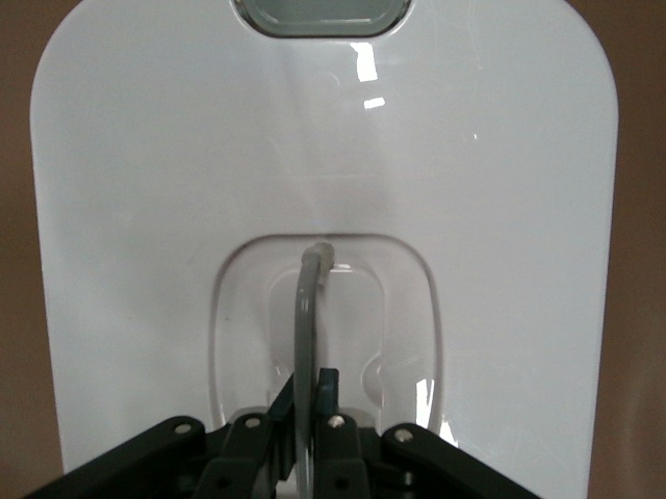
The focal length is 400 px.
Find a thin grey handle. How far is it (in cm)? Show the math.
Location: (309, 313)
Opposite edges: (296, 473), (317, 242)
Size in pixels = √((317 − 296)² + (473 − 242)²) = 232 px
Physical size ≈ 8.0 cm
Distance from the camera = focal length × physical size / size in pixels = 400 × 8.0 / 232 = 13.8 cm
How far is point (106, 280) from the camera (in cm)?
15.6
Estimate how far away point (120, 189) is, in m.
0.152
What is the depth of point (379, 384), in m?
0.169
